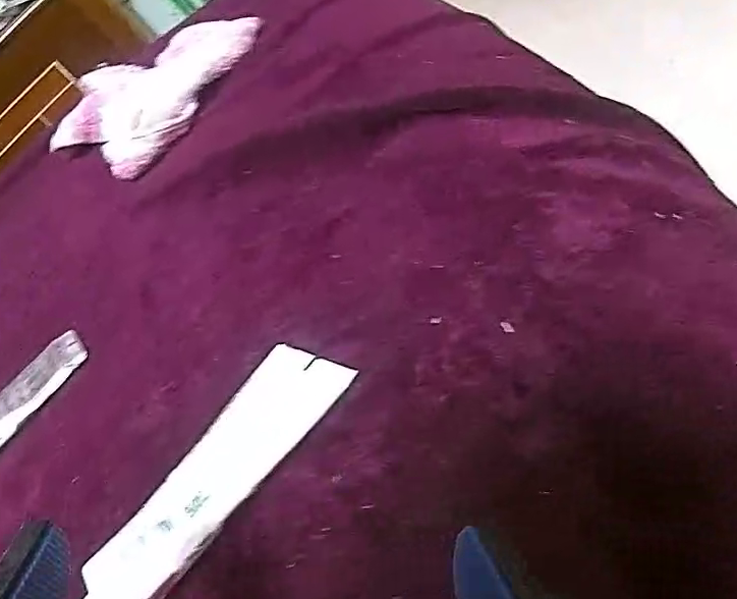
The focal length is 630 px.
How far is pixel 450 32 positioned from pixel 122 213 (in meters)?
0.206

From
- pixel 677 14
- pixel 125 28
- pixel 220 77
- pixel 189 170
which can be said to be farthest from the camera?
pixel 677 14

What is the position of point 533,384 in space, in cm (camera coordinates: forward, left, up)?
(15.2, -4.2, -2.0)

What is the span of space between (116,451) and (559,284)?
0.165 meters

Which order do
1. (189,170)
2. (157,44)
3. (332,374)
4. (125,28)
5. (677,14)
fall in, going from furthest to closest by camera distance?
1. (677,14)
2. (125,28)
3. (157,44)
4. (189,170)
5. (332,374)

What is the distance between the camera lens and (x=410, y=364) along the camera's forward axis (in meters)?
0.175

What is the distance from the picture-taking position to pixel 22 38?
36.24 inches

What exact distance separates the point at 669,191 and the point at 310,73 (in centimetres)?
20.6

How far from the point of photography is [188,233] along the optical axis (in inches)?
11.15

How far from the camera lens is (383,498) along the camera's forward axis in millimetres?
153

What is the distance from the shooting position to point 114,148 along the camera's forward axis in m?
0.352

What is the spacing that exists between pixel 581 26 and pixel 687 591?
1732 mm

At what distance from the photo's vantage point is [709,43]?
4.192ft

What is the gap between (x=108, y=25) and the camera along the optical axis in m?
0.984

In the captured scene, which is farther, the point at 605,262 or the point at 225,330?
the point at 225,330

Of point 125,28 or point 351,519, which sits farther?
point 125,28

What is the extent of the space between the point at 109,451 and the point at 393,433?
11.9 cm

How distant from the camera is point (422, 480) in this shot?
151mm

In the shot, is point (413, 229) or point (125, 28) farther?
point (125, 28)

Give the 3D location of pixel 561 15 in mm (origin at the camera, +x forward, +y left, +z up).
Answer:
(1610, -578, 811)

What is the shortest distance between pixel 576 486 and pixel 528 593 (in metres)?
0.049

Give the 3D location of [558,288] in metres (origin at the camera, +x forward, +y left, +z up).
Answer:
(0.162, -0.051, 0.004)

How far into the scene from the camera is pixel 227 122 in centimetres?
33.2
